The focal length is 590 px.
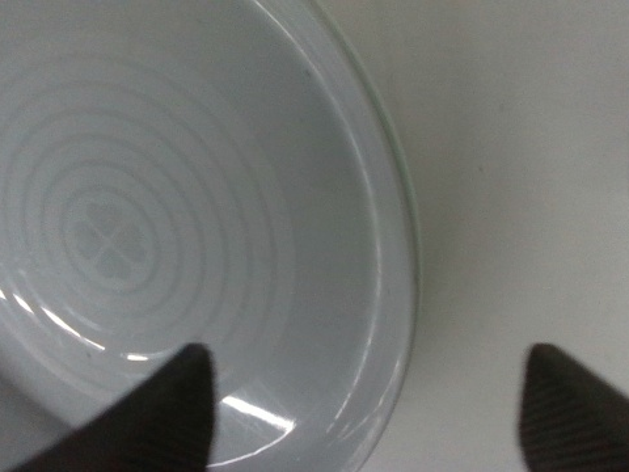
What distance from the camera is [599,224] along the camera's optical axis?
0.15 metres

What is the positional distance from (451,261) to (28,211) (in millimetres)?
129

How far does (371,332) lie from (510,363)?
0.04 m

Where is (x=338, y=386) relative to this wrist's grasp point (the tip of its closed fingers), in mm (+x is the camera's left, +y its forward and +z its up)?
(2, 49, -10)

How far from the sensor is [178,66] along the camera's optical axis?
16.3 cm

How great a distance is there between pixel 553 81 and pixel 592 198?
0.03m

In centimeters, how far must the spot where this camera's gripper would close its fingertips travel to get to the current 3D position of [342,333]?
4.6

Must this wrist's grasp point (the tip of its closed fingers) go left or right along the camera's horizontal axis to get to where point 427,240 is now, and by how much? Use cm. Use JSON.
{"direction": "right", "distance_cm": 2.1}

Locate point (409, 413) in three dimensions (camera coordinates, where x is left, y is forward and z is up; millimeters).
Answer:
(-28, 172, -52)

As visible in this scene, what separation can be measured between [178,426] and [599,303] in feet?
0.36

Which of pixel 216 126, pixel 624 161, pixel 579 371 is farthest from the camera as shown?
pixel 216 126

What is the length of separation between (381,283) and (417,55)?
0.06m

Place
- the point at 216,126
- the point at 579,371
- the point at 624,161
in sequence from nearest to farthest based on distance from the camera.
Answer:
the point at 579,371 < the point at 624,161 < the point at 216,126

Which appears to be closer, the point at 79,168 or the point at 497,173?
the point at 497,173

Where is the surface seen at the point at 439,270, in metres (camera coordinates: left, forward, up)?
(-0.034, 0.158, -0.009)

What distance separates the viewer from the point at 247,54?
0.16 m

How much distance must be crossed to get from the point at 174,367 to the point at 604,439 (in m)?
0.07

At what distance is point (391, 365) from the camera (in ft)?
0.52

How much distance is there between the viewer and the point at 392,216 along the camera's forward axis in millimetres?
152

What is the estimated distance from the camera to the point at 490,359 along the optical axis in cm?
16.2

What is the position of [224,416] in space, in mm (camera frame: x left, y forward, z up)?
(27, 182, -55)

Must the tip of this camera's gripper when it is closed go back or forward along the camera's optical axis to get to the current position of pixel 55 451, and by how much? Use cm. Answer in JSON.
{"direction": "back", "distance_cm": 3.9}

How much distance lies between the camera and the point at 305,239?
0.531 ft

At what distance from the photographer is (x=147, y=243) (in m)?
0.18

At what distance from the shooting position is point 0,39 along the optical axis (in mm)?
174

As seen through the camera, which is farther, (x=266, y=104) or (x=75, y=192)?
(x=75, y=192)

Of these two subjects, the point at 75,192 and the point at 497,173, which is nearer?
the point at 497,173
